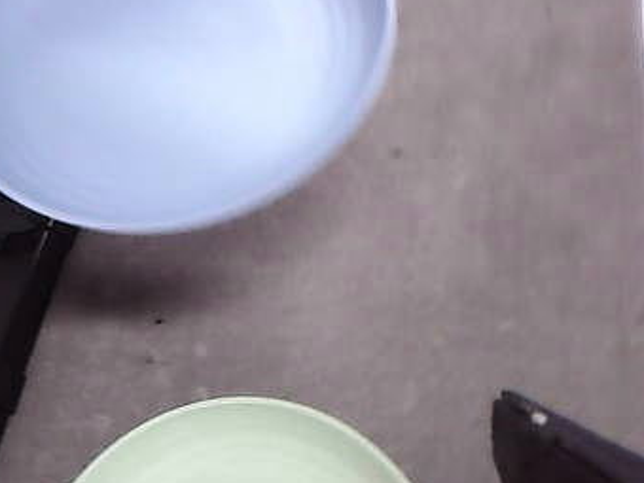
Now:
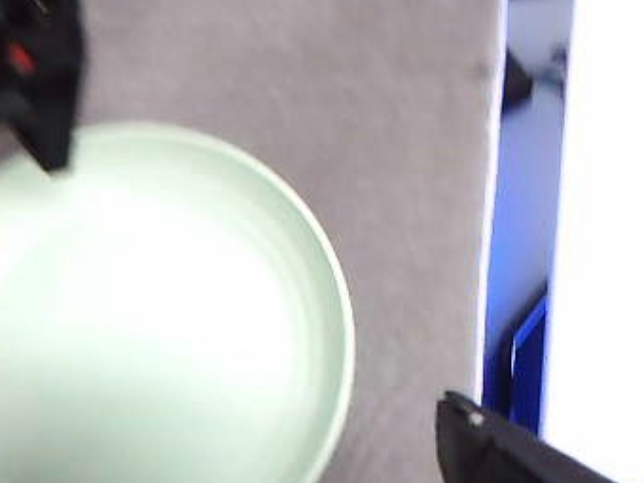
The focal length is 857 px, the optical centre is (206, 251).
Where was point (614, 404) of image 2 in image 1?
out of view
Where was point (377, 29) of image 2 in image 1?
[534, 270]
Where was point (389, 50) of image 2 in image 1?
[549, 291]
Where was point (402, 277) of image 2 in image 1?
out of view
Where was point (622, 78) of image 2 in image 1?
out of view
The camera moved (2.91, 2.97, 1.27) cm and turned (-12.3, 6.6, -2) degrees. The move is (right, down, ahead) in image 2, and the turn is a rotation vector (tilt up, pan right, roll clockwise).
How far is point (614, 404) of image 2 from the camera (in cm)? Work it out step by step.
Same point in image 1: out of view, so can't triangulate
Depth ≈ 33.3 cm
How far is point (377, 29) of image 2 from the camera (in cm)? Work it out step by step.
Same point in image 1: (534, 270)
Lens distortion: small
Without the rotation = (534, 270) rotated by (12.3, -6.6, 2) degrees = (432, 96)
Shift in y = 96 - 29 = 67 px
Pixels from centre = 96 - 251 = -155 px
Depth = (focal length × move down - pixels from centre × move ahead) / shift = (857 × 2.97 - (-155) × 1.27) / 67 = (2545.29 - (-196.85)) / 67 = 2742.14 / 67 = 40.9 cm
